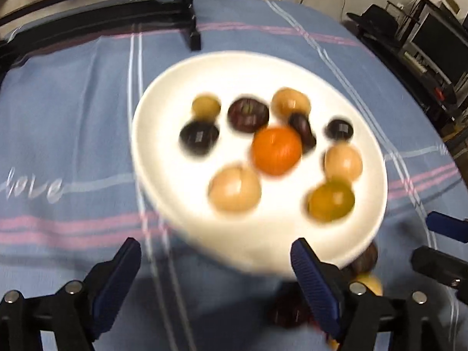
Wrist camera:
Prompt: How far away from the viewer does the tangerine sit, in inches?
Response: Approx. 7.4 inches

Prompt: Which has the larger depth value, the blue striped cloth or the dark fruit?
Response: The blue striped cloth

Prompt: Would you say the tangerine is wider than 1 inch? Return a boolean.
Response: True

